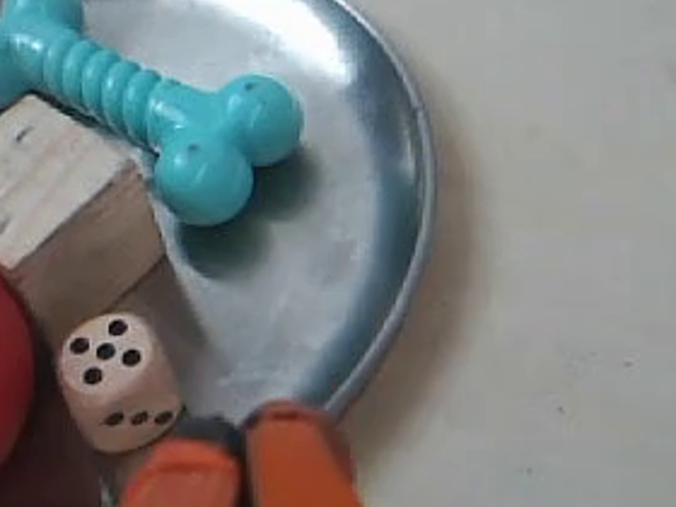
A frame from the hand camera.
(1) How much distance separates the camera from the point at (271, 457)?
Solution: Approx. 10.6 centimeters
(2) I want to know how far the die located at (117, 377) is from the camera.
Solution: Approx. 32.3 centimeters
(3) Next: the point at (599, 288) or the point at (346, 56), which is closer to the camera?
Solution: The point at (599, 288)
(4) How far is the point at (575, 189) from where the picture was taken?
Solution: Approx. 38.2 centimeters
